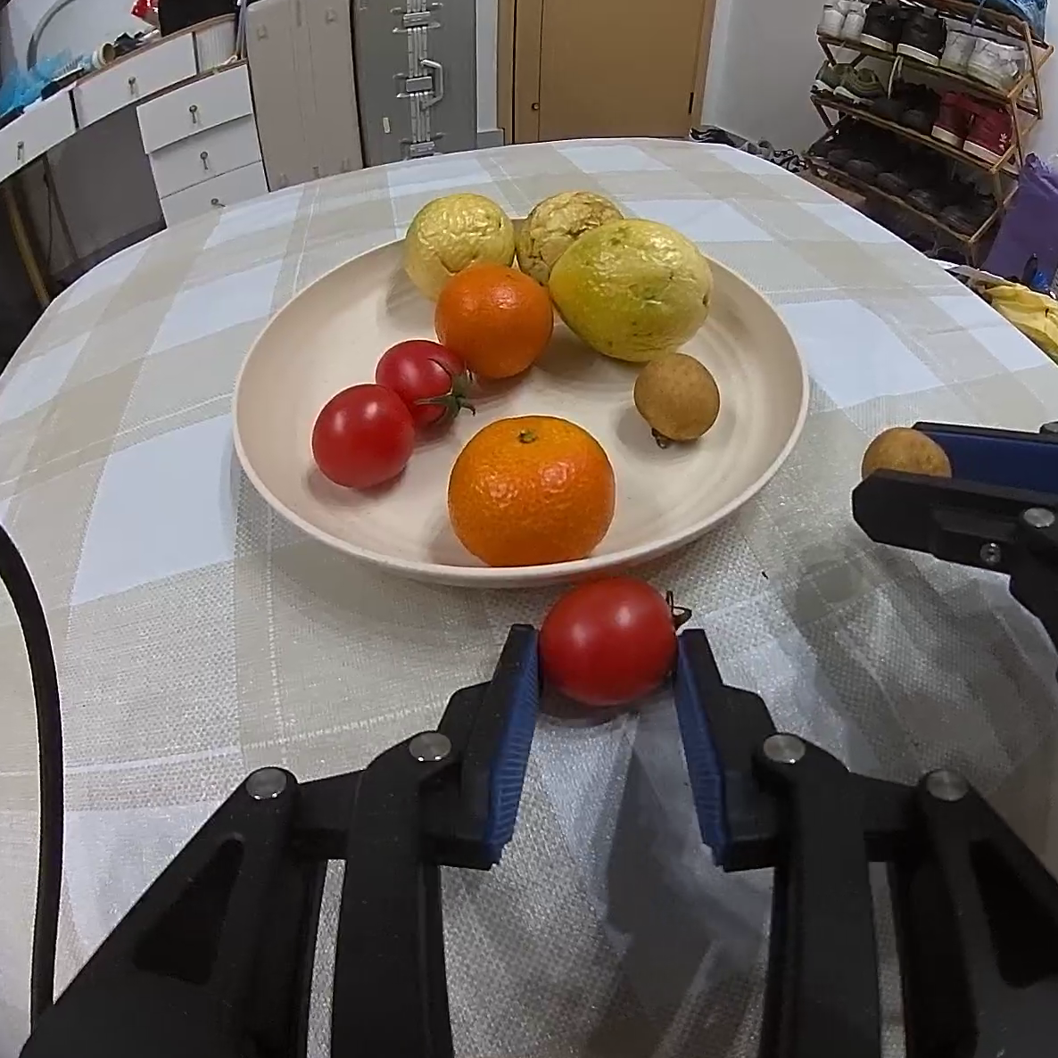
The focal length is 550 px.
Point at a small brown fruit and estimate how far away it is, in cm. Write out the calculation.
Position in the image: (677, 397)
Edge pixels: (654, 360), (701, 436)
Size in pixels = √((701 - 654)² + (436 - 360)²) = 89 px
Real size ≈ 3.0 cm
Depth = focal length × real size / size in pixels = 550 × 3.0 / 89 = 18.5 cm
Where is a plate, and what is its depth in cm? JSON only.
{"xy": [692, 485], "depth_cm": 17.9}
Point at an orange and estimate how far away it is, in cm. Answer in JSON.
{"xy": [494, 318], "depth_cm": 17.9}
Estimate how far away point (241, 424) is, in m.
0.156
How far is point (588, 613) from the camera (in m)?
0.110
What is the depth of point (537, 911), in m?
0.104
